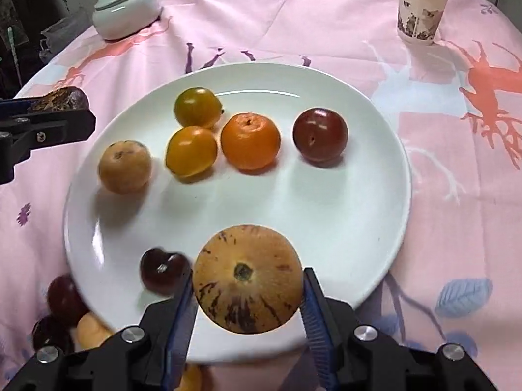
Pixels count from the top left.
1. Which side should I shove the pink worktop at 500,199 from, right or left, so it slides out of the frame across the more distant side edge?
right
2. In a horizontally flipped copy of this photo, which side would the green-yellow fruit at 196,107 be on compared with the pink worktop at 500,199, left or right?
right
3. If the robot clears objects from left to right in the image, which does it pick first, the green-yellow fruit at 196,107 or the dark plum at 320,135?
the green-yellow fruit
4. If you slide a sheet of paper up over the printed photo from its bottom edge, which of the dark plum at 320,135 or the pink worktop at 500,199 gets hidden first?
the pink worktop
